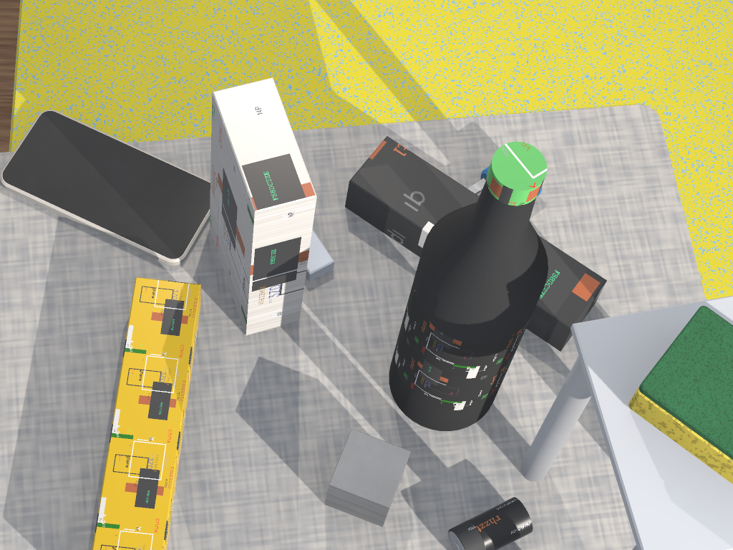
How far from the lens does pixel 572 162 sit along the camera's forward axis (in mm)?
1240

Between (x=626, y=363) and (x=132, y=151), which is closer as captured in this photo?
(x=626, y=363)

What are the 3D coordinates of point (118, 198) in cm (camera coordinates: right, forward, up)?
(-17.7, 118.1, 5.4)

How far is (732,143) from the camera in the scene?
1.26m

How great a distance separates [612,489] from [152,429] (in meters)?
0.32

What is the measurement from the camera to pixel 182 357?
3.615 ft

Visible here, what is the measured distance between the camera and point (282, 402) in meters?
1.13

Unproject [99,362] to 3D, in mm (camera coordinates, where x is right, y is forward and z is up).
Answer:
(-183, 1135, -60)

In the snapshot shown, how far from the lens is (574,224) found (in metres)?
1.22

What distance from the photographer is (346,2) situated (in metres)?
1.28

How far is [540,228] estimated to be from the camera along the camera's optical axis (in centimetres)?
121.2

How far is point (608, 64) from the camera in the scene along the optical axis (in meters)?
1.28

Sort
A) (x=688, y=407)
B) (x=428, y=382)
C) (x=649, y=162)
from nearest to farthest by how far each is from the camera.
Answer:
1. (x=688, y=407)
2. (x=428, y=382)
3. (x=649, y=162)

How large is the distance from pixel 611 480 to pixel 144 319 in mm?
335

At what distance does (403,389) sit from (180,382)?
0.15 meters

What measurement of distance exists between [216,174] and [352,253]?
0.464ft

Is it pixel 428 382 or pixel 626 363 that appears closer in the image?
pixel 626 363
